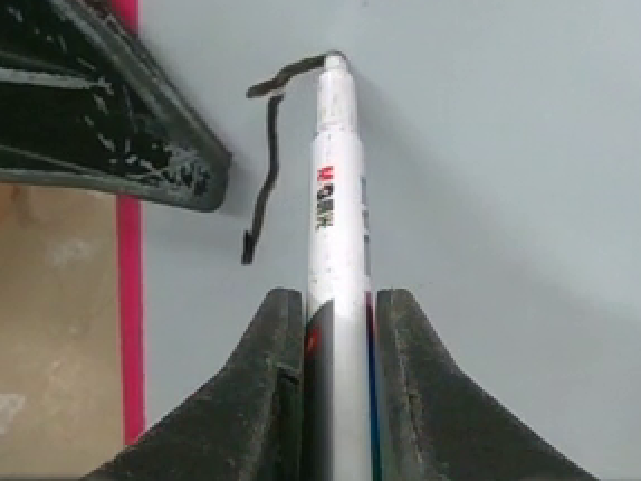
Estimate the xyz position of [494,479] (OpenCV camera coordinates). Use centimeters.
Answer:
(1.4, 1.9, 7.9)

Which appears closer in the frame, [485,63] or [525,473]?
[525,473]

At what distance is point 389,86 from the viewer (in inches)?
7.94

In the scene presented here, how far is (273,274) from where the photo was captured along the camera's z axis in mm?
232

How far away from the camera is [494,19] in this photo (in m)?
0.192

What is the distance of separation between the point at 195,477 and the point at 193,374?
176 mm

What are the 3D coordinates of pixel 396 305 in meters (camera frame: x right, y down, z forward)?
(0.010, 0.009, 0.133)

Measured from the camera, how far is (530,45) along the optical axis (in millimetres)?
194

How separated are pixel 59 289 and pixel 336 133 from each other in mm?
266

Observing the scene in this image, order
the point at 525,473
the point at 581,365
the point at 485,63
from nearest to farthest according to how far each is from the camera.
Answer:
1. the point at 525,473
2. the point at 485,63
3. the point at 581,365

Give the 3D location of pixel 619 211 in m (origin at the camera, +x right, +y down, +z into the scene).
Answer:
(0.067, -0.007, 0.215)

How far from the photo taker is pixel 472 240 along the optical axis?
22.2 centimetres

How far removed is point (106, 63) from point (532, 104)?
0.088m

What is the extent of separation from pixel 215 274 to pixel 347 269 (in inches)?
3.52

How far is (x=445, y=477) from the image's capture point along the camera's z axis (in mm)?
78

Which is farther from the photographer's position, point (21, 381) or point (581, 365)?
point (21, 381)

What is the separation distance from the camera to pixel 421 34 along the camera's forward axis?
0.195 meters

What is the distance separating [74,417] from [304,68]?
0.813 feet

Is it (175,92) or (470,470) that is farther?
(175,92)

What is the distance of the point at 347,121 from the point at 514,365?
0.094 meters

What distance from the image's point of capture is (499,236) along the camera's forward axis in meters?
0.220

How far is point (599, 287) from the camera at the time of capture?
8.93 inches

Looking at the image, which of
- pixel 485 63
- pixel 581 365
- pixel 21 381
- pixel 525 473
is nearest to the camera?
pixel 525 473
